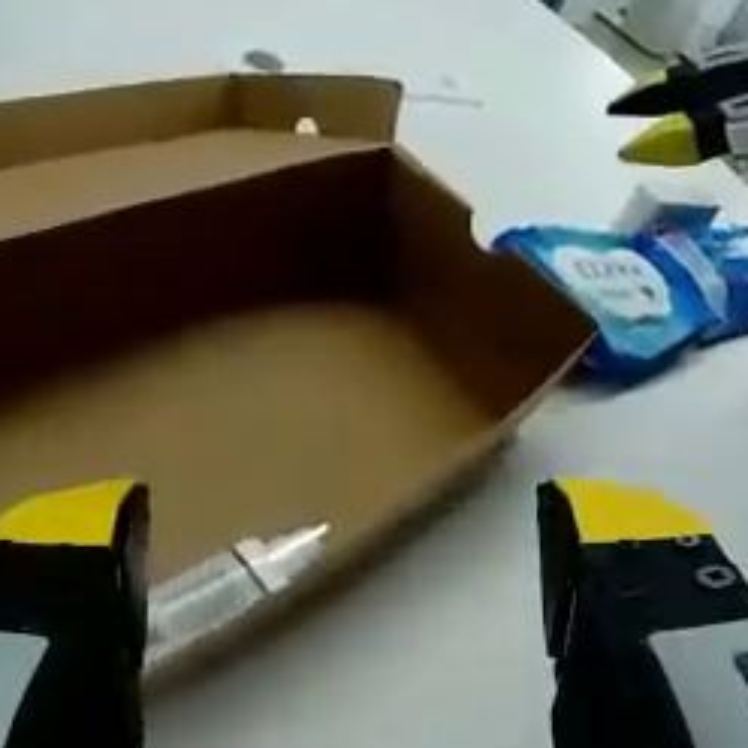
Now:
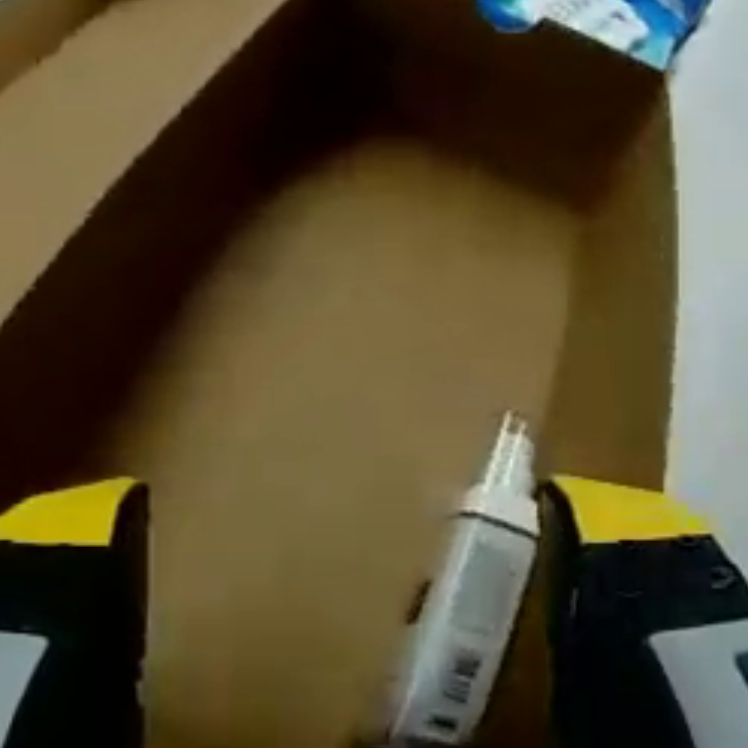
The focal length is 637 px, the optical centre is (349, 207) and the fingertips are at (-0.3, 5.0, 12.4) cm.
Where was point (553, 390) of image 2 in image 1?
[374, 530]
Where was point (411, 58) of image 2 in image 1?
[411, 249]
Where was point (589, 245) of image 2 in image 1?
[484, 447]
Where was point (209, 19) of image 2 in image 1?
[263, 154]
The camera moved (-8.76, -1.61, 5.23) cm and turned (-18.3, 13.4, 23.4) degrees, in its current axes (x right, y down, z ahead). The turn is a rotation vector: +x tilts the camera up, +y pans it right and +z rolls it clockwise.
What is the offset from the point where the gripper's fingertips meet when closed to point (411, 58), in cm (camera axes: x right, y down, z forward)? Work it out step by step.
Same point in image 1: (411, 249)
Lens distortion: small
Without the rotation = (411, 249) rotated by (18.3, -13.4, -23.4) degrees = (233, 48)
Parallax in x = 233 − 411 = -178 px
Pixels from centre = 233 − 349 = -116 px
Depth = (focal length × move right − pixels from centre × move ahead) ÷ parallax = (637 × (-8.76) − (-116) × 5.23) ÷ (-178) = (-5580.12 − (-606.68)) ÷ (-178) = -4973.44 ÷ (-178) = 27.9 cm
Right of the camera = (x − centre x) × depth ÷ focal length = (411 − 349) × 27.9 ÷ 637 = 2.7 cm
Down from the camera = (y − centre y) × depth ÷ focal length = (58 − 207) × 27.9 ÷ 637 = -6.5 cm
Offset = (right, down, depth) − fingertips = (2.7, -6.5, 27.9) − (-0.3, 5.0, 12.4) = (3.0, -11.5, 15.5) cm
If I closed now, would that point be between the fingertips? no
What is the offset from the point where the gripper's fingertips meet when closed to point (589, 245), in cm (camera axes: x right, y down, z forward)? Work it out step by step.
Same point in image 1: (484, 447)
Lens distortion: large, but it mostly cancels out here
Without the rotation = (484, 447) rotated by (18.3, -13.4, -23.4) degrees = (370, 196)
Parallax in x = 370 − 589 = -219 px
Pixels from centre = 370 − 349 = 21 px
Depth = (focal length × move right − pixels from centre × move ahead) ÷ parallax = (637 × (-8.76) − 21 × 5.23) ÷ (-219) = (-5580.12 − 109.83) ÷ (-219) = -5689.95 ÷ (-219) = 26.0 cm
Right of the camera ≈ 10.3 cm
Down from the camera ≈ 1.7 cm
Offset = (right, down, depth) − fingertips = (10.3, 1.7, 26.0) − (-0.3, 5.0, 12.4) = (10.6, -3.3, 13.6) cm
If I closed now, would that point be between the fingertips? no
